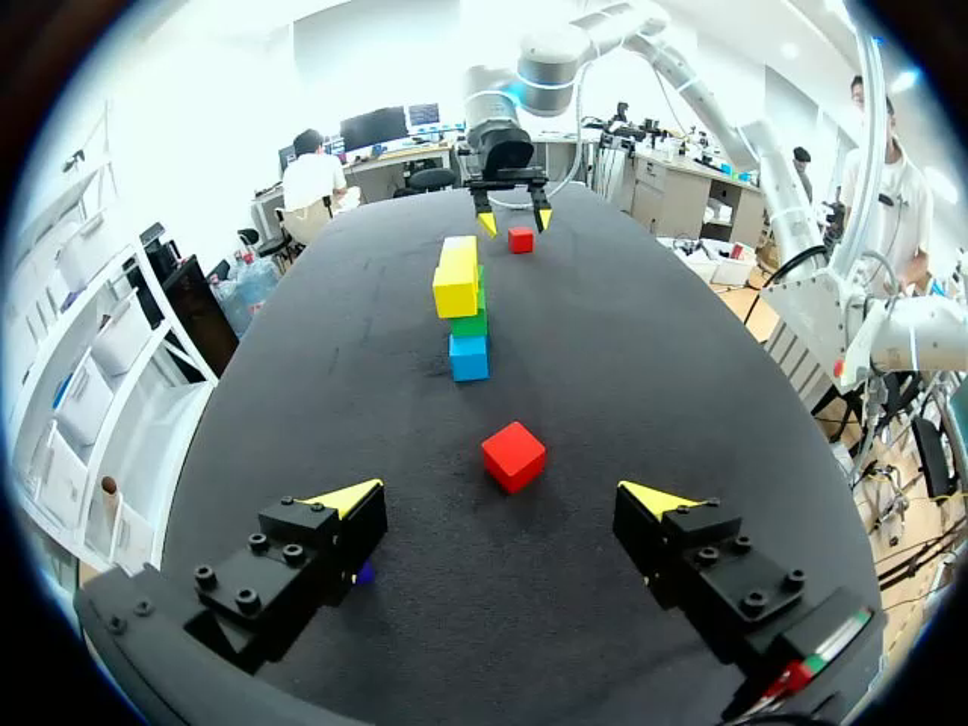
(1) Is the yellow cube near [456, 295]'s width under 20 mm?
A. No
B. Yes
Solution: A. No
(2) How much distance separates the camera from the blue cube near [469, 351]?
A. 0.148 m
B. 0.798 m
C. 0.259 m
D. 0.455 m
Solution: C. 0.259 m
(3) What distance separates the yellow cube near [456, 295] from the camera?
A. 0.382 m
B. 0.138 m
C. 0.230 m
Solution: C. 0.230 m
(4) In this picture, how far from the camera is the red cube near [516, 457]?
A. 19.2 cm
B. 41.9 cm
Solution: A. 19.2 cm
